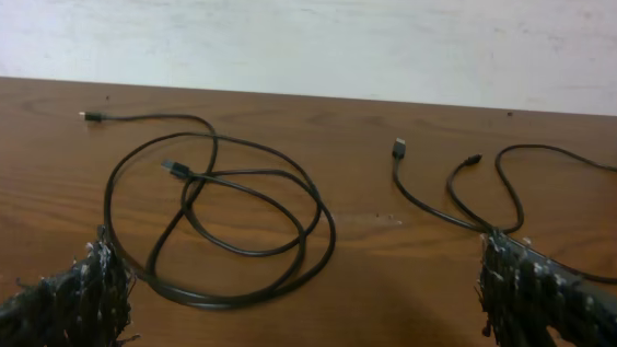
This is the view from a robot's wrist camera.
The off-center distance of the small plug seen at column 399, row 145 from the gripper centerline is 13.3 centimeters right.
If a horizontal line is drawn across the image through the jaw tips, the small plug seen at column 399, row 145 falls above it.
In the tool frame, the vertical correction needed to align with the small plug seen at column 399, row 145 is 12.1 centimeters down.
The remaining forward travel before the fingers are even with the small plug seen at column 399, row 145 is 36.1 centimeters.
